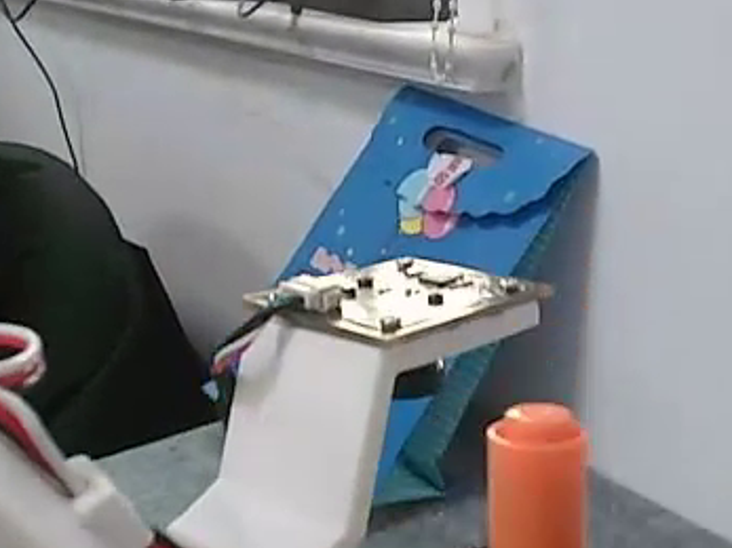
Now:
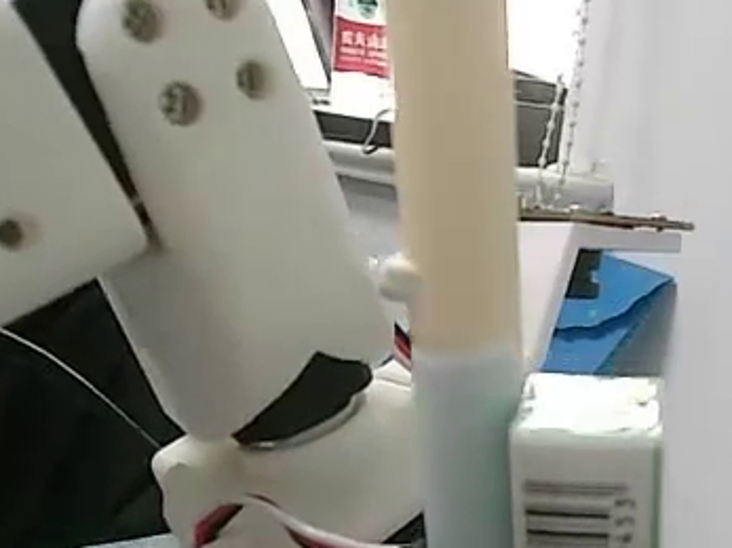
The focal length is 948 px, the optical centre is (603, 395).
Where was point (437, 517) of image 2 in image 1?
moved
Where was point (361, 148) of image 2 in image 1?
[236, 7]
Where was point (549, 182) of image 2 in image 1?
[441, 50]
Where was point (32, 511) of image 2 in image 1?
out of view
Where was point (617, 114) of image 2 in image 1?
out of view
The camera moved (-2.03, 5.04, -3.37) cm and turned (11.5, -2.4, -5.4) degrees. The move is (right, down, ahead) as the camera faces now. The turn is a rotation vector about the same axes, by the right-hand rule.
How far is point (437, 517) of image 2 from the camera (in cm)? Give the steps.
Same point in image 1: it moved, so can't triangulate
Depth by eye ≈ 11.6 cm
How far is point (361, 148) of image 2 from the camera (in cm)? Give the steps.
Same point in image 1: (236, 7)
Lens distortion: small
With the camera's turn undone = (236, 7) rotated by (-11.5, 2.4, 5.4) degrees = (328, 191)
Parallax in y = 191 − 148 = 43 px
Pixels from centre = 191 − 395 = -204 px
Depth = (focal length × move down − pixels from centre × move ahead) ÷ parallax = (948 × 5.04 − (-204) × (-3.37)) ÷ 43 = (4777.92 − 687.48) ÷ 43 = 4090.44 ÷ 43 = 95.1 cm
